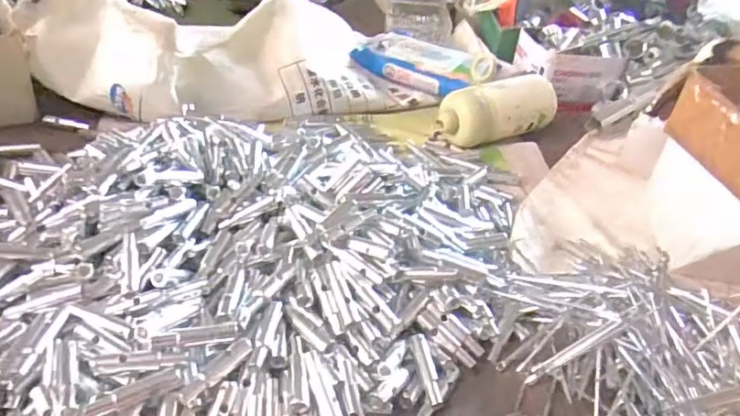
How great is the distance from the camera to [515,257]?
476 mm

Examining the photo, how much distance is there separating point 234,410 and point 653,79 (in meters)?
0.676

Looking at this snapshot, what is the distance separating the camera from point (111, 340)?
344 mm

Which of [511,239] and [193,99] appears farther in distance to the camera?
[193,99]

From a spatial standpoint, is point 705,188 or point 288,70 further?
point 288,70

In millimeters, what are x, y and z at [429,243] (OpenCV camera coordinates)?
(48, 28, 438)

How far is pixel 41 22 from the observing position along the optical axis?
583 millimetres

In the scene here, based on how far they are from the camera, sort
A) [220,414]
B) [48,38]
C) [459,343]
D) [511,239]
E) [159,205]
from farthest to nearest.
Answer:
[48,38] > [511,239] > [159,205] > [459,343] > [220,414]

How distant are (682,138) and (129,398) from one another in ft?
1.608

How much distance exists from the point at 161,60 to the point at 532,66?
48.0 centimetres

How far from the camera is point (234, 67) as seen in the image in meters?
0.630

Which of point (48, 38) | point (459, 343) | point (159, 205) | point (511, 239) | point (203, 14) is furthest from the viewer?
point (203, 14)

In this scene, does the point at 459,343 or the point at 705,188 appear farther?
the point at 705,188

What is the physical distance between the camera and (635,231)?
57.3cm

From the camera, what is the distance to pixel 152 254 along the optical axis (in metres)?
0.407

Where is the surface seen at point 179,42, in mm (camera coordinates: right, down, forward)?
(-201, -175, 586)

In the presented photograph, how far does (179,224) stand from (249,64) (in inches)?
10.84

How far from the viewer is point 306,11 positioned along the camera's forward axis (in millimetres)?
702

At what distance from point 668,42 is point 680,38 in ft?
0.106

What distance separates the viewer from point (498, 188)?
0.583m

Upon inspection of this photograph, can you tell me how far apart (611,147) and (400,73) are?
10.99 inches

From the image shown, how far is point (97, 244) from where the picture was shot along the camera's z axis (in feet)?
1.346

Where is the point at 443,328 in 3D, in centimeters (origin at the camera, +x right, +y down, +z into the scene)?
(5.3, 8.6, 39.7)
